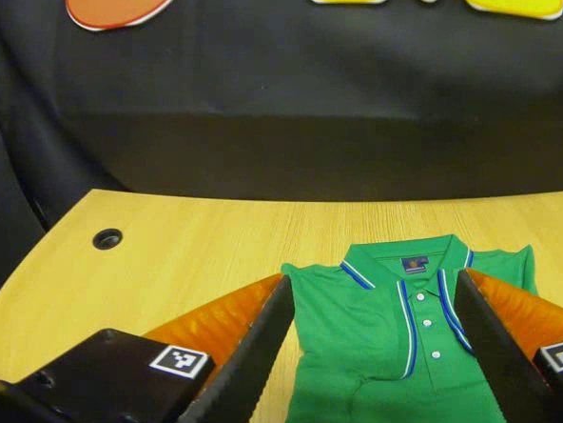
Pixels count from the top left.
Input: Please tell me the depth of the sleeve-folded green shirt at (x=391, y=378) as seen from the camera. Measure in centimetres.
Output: 23.4cm
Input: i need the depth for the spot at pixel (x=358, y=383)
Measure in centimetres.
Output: 24.0cm
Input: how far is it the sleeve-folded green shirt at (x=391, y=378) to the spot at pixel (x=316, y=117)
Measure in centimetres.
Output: 33.4cm
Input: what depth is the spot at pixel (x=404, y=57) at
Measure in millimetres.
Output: 275mm
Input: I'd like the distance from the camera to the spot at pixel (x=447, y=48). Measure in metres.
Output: 0.253m
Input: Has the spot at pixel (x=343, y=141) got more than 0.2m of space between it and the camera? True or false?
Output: True
